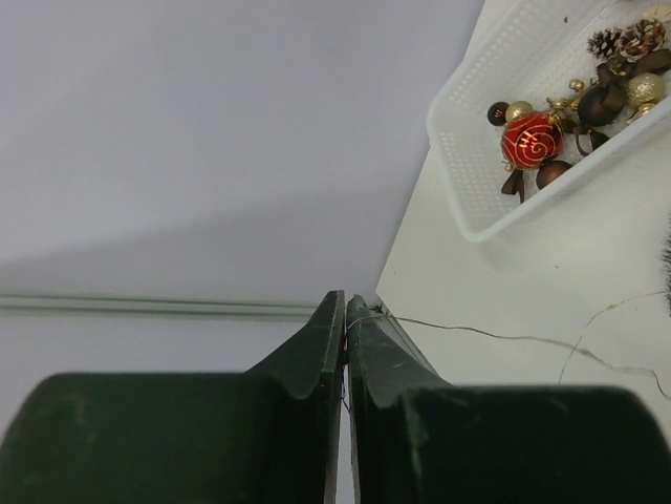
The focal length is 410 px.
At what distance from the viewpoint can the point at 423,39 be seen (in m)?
0.724

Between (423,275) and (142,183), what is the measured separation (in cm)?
53.2

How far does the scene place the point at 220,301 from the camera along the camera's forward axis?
82.4cm

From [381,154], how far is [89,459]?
805mm

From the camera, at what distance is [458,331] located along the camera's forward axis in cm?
70.7

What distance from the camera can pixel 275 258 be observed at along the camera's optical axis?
82.5 centimetres

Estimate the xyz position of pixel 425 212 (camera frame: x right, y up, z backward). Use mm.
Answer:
(168, 80, -819)

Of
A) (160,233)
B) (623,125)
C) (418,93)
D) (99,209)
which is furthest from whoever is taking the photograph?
(418,93)

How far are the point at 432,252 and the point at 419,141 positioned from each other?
225mm

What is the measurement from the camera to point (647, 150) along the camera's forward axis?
46.2 cm

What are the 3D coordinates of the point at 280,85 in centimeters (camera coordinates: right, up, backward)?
(-10.0, 27.6, -67.5)

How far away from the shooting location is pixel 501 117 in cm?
62.1

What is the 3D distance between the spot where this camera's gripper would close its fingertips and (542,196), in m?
0.397

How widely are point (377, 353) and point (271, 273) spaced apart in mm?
762

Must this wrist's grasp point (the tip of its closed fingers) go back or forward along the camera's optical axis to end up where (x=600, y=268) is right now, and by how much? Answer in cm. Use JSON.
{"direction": "forward", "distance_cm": 34.9}

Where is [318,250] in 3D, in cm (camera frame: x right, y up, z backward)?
(-4.7, 0.5, -85.4)

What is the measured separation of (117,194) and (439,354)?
61.5cm

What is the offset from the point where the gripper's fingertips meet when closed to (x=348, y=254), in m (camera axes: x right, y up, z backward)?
(0.016, 0.015, -0.739)

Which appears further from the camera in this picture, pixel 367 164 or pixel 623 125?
pixel 367 164

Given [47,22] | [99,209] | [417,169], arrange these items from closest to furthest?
1. [47,22]
2. [99,209]
3. [417,169]

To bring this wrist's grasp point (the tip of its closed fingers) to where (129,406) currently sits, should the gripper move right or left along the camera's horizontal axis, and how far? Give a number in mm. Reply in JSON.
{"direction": "left", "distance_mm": 18}

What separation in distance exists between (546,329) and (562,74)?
0.352 m

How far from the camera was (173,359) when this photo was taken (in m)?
0.685

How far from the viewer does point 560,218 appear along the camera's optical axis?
552 millimetres

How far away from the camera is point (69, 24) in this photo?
1.783 feet

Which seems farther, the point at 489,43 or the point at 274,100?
the point at 274,100

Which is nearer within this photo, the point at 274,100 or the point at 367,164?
the point at 274,100
